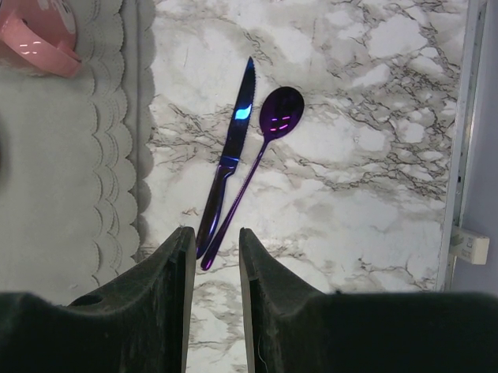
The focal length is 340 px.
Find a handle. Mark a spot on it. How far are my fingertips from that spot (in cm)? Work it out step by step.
Where the fingertips would meet: pixel (216, 234), depth ≈ 14.9 cm
Handle: pixel (55, 59), depth ≈ 24.2 cm
Ahead = object depth − fingertip depth = 24.2 − 14.9 = 9.3 cm
Right of the fingertips ≈ -11.8 cm
Down from the fingertips ≈ -11.3 cm
Total distance = √(ahead² + right² + down²) = √(9.3² + (-11.8)² + (-11.3)²) = 18.8 cm
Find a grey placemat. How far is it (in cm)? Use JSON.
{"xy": [43, 240], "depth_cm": 36.0}
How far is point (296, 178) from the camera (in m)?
0.36
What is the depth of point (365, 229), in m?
0.37
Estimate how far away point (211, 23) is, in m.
0.34
